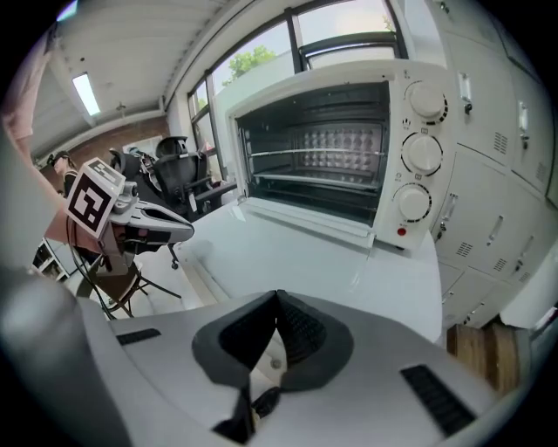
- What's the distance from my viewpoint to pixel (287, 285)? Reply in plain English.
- I'd say 17.1 cm.
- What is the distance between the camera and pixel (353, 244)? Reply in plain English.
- About 21.6 cm from the camera.
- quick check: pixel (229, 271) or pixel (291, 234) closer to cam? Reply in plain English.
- It's pixel (229, 271).
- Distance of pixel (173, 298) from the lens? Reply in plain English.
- About 80.7 cm.
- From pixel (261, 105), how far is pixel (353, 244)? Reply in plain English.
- Just about 31.8 cm.
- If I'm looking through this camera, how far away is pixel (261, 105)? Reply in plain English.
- The depth is 20.3 cm.
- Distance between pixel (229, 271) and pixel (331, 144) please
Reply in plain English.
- Looks like 44.3 cm.
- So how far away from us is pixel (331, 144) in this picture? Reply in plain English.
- I'd say 36.1 cm.
